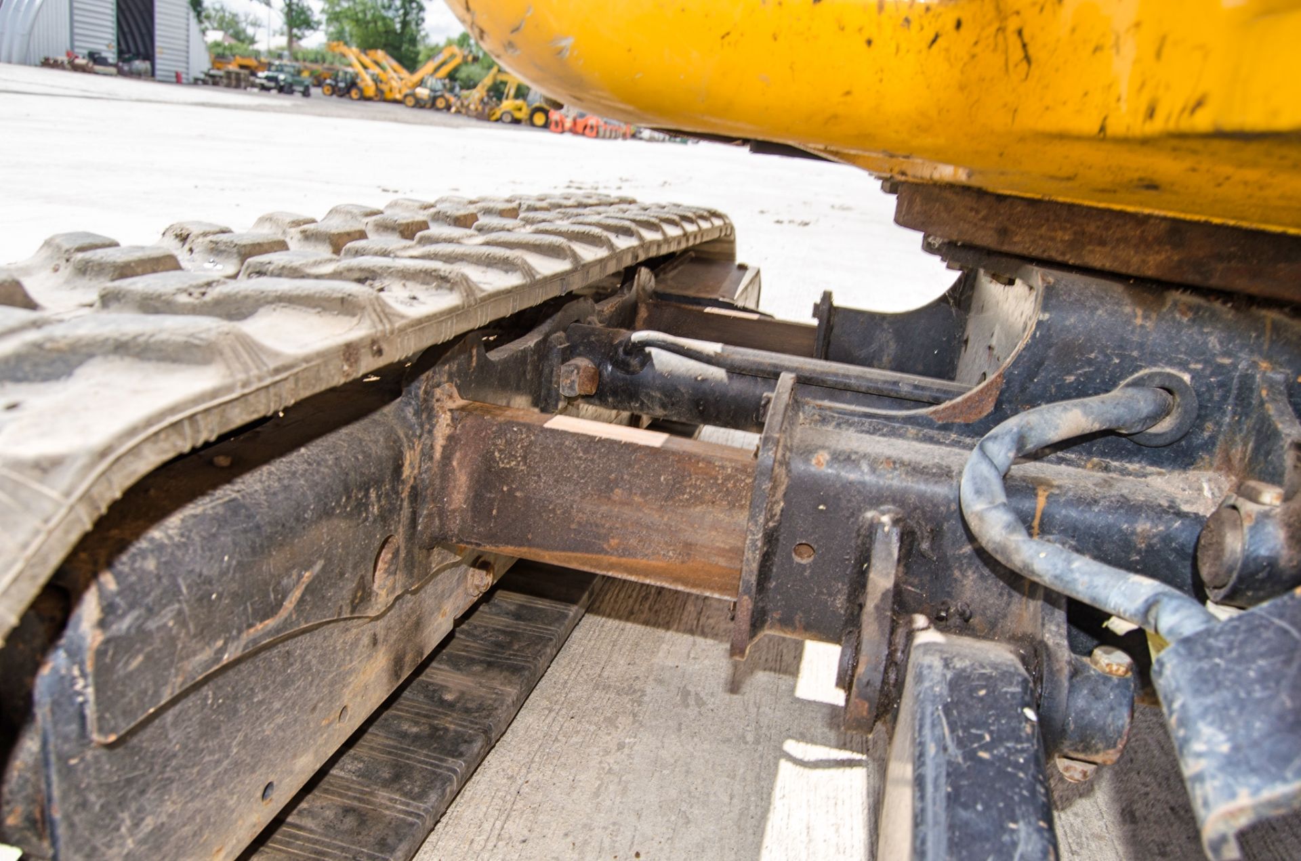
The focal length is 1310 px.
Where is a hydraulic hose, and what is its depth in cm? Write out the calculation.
Pixel: (803, 370)
Edge pixels: (626, 341), (969, 390)
Span in the image = sqrt((969 - 626)**2 + (390 - 341)**2) = 346 px
True span ~ 36.0 cm
Distance = focal length * true span / span in the image = 1310 * 36.0 / 346 = 136.3 cm
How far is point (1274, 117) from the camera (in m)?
0.825
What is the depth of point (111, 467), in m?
0.741
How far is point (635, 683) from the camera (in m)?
1.518
